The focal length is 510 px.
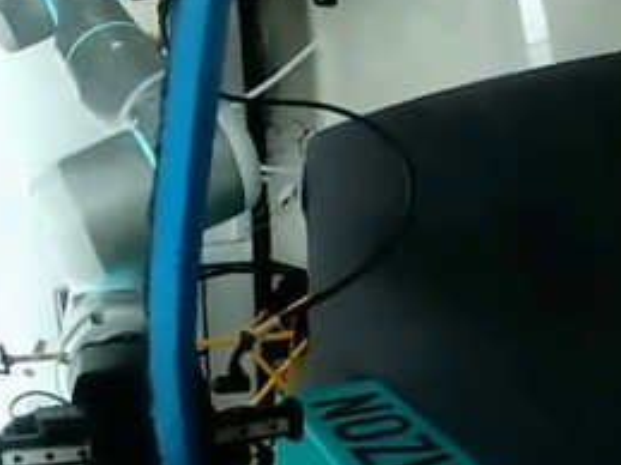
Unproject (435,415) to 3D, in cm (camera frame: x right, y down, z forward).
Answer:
(16.7, 22.2, 60.1)

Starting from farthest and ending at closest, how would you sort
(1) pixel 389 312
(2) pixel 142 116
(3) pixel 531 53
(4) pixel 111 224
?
(3) pixel 531 53, (1) pixel 389 312, (2) pixel 142 116, (4) pixel 111 224

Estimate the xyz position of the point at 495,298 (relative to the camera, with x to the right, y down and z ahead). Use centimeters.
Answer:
(19.9, 6.2, 51.3)

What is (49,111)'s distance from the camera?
2.68m

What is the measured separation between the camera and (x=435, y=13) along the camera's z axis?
1.67 m

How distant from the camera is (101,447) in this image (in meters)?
0.18

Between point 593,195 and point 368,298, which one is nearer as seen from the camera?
point 593,195

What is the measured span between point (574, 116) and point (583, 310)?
167 millimetres

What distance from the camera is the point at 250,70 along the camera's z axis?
10.808ft

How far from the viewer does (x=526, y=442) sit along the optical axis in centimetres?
45.4

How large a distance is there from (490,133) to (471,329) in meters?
0.21

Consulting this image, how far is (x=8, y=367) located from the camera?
201.9cm

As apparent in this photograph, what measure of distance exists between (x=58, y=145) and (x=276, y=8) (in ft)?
5.18

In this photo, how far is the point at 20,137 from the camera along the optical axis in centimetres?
262.0

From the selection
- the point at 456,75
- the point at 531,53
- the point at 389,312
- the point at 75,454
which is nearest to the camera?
the point at 75,454

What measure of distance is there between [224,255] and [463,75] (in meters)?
2.10

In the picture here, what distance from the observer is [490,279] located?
0.52 meters

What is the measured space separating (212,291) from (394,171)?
105.46 inches

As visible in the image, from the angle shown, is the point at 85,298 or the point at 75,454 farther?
the point at 85,298

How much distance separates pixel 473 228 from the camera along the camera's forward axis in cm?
54.5

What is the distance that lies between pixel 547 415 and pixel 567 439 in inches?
1.28

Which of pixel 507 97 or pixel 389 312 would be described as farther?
pixel 389 312

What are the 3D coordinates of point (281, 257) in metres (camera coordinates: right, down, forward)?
(-0.183, 0.160, 3.223)
